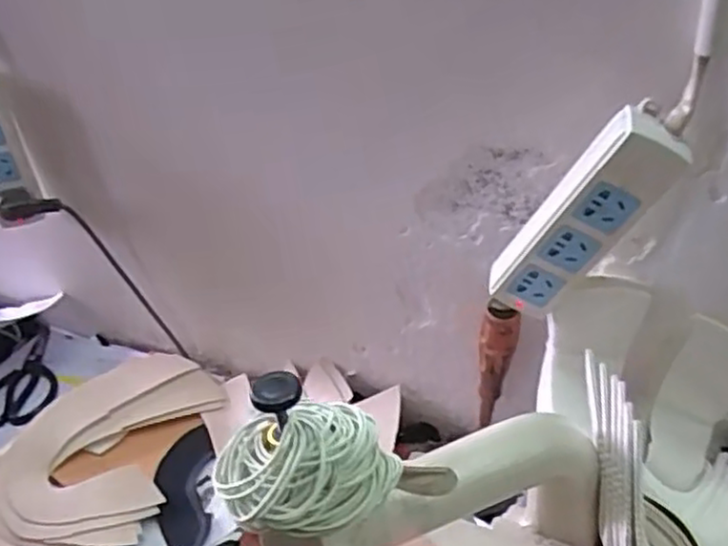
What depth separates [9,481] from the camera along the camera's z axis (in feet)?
2.469

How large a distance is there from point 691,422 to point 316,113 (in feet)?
1.271

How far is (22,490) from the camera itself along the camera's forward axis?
734 mm

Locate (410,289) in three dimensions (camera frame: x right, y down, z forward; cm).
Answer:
(4.3, 1.6, 65.7)

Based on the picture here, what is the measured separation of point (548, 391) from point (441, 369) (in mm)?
163

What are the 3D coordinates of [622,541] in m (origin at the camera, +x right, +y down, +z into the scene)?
(0.166, 0.172, 0.449)

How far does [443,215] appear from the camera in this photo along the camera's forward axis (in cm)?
59.8

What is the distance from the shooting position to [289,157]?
0.610 meters

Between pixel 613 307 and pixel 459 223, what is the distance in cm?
14.1

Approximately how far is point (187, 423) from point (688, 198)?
569 millimetres

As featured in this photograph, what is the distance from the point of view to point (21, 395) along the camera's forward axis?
88.4 centimetres

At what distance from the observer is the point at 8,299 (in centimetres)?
100.4

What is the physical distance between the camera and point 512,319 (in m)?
0.596

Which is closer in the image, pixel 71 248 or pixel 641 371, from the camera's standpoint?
pixel 641 371

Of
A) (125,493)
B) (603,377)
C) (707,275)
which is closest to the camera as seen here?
(603,377)

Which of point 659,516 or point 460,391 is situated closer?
point 659,516

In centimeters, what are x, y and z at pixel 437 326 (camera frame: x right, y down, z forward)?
(7.1, 5.2, 68.7)

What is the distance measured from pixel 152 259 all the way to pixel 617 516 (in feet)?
1.773

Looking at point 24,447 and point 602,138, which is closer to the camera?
point 602,138

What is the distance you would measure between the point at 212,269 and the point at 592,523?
0.462 m

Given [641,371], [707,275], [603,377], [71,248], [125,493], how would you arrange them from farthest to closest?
[71,248], [125,493], [641,371], [707,275], [603,377]

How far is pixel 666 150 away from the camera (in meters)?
0.439

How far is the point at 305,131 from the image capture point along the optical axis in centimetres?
58.1
